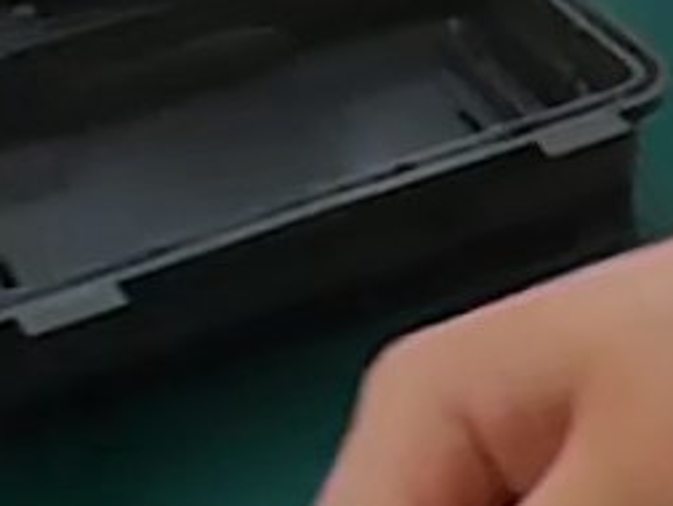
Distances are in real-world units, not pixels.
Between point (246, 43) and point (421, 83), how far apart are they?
0.045 meters

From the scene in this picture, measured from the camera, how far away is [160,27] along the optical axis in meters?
0.402

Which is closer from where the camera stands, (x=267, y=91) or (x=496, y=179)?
(x=496, y=179)

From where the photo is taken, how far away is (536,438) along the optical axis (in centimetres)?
23.6

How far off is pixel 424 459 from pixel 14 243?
15.9 cm

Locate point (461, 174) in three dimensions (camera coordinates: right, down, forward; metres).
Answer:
(0.026, -0.016, 0.342)

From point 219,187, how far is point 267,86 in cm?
3.1

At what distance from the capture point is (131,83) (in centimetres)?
39.5

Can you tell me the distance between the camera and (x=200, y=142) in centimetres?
40.0

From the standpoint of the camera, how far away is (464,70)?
423 millimetres

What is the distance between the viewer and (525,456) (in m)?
0.237

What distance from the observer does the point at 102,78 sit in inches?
15.42

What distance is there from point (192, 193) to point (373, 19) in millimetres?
68

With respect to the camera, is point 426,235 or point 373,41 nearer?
point 426,235

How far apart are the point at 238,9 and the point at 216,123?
0.029 metres

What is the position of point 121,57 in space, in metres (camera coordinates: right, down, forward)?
(-0.051, -0.046, 0.395)

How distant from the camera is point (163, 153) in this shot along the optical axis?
39.7 cm

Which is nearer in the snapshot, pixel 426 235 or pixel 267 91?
pixel 426 235

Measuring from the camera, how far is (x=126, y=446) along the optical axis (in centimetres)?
34.9

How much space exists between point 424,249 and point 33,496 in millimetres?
98

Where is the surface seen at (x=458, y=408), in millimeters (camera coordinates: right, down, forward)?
(18, 23, 242)
